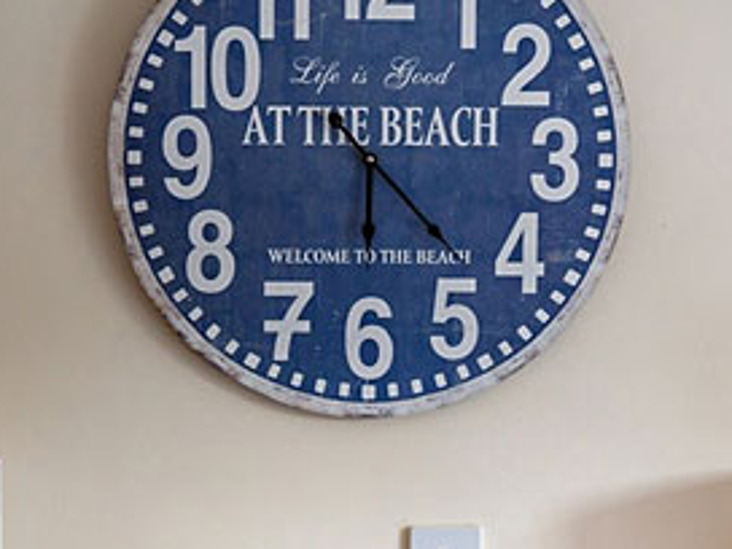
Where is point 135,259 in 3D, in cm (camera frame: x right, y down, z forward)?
(-30, -2, 178)

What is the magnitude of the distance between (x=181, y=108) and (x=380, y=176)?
0.89 feet

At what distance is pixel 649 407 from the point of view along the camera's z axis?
181cm

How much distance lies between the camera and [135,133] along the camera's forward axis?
5.86 feet

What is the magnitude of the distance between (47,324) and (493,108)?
65 centimetres

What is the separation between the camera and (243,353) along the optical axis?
178 centimetres

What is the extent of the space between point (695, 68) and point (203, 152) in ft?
2.14

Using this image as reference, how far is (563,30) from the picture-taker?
1802 millimetres

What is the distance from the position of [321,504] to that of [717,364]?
555mm

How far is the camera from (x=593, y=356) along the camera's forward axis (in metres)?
1.81

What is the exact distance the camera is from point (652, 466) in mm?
1811

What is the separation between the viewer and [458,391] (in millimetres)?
1784

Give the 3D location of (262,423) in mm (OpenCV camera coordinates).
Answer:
(-137, 197, 1800)

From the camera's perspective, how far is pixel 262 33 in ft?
5.90

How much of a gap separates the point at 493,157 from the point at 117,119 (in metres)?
0.49

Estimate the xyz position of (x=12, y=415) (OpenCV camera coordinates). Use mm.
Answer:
(-464, 185, 1790)

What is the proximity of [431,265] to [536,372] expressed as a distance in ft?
0.65

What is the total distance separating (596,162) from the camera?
70.7 inches
